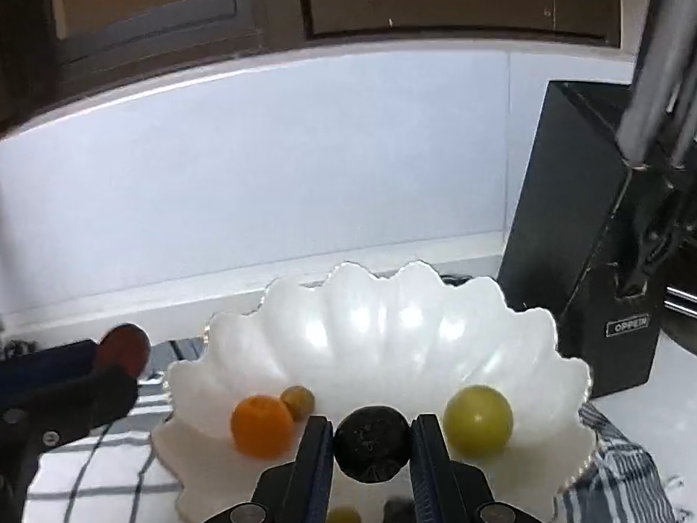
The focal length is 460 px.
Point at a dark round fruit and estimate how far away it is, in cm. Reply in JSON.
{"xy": [370, 445], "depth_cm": 11.7}
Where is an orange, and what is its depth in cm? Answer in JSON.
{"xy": [262, 425], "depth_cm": 29.2}
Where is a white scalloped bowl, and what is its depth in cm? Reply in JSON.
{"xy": [408, 338], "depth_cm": 37.9}
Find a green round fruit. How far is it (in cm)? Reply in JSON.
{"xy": [477, 418], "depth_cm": 27.6}
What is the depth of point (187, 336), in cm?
43.1
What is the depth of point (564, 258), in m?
0.30
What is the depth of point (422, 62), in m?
0.35
